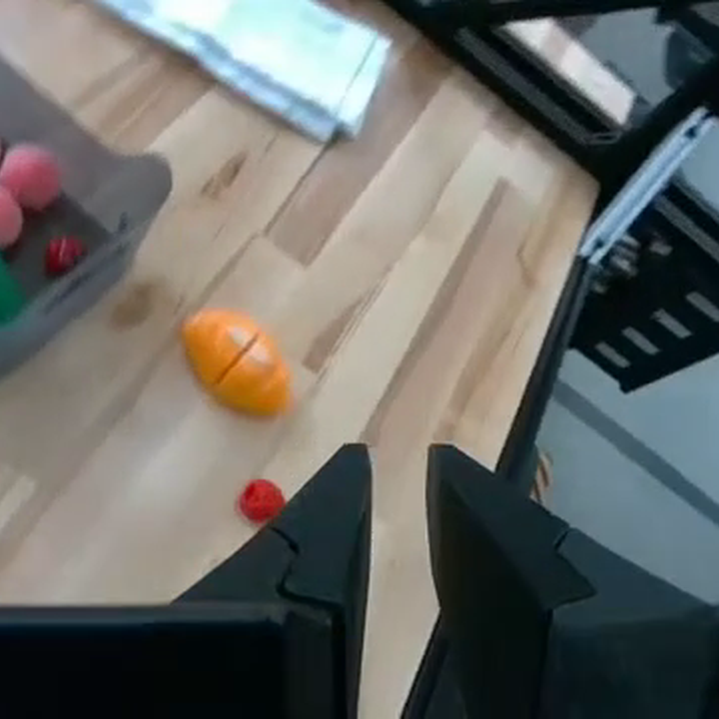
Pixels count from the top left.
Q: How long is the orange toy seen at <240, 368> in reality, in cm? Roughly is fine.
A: 7
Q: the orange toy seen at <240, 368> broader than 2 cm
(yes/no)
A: Yes
